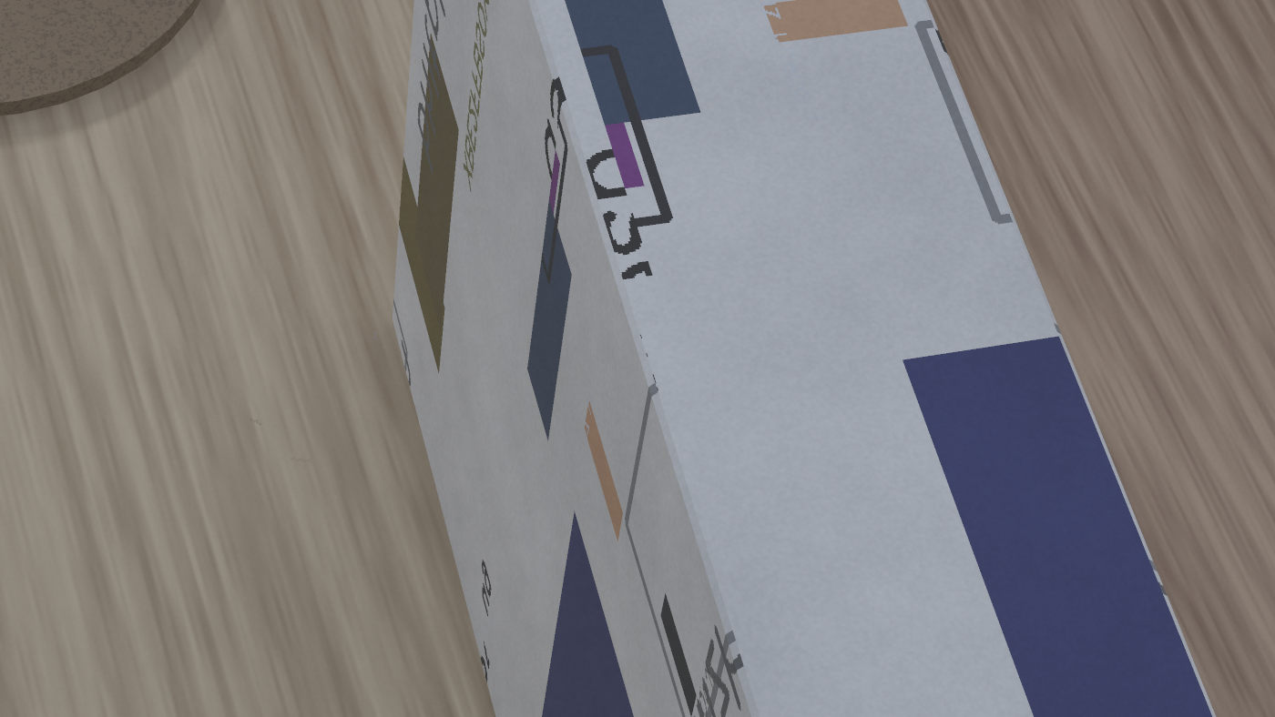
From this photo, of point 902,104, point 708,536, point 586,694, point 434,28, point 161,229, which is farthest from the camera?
point 161,229

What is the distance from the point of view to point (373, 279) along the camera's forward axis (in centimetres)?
62.6

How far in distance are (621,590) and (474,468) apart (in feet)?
0.346

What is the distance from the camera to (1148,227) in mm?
1587

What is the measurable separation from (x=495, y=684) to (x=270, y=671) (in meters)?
0.041

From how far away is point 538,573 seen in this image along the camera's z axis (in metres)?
0.512

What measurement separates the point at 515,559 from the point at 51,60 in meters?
0.177

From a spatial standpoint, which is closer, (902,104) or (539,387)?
(902,104)

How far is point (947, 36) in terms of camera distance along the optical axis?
1.648m

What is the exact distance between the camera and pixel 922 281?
17.05 inches

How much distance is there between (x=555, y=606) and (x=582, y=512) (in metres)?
0.034

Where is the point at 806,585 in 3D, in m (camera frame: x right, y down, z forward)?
(0.021, 0.029, 0.403)

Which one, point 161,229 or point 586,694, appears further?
point 161,229

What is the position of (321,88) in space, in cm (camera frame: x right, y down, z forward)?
(-6.4, -5.5, 65.3)

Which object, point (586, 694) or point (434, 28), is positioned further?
point (434, 28)

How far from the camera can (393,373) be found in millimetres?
613

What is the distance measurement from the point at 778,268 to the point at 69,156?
244mm

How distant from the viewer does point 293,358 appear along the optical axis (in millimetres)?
613

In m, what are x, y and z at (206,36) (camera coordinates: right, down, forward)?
(-0.089, -0.066, 0.658)

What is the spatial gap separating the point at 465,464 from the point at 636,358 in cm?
14.3

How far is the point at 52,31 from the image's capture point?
649 mm

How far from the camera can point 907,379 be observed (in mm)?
423

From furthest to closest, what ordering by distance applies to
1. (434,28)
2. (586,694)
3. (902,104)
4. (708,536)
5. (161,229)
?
(161,229), (434,28), (586,694), (902,104), (708,536)
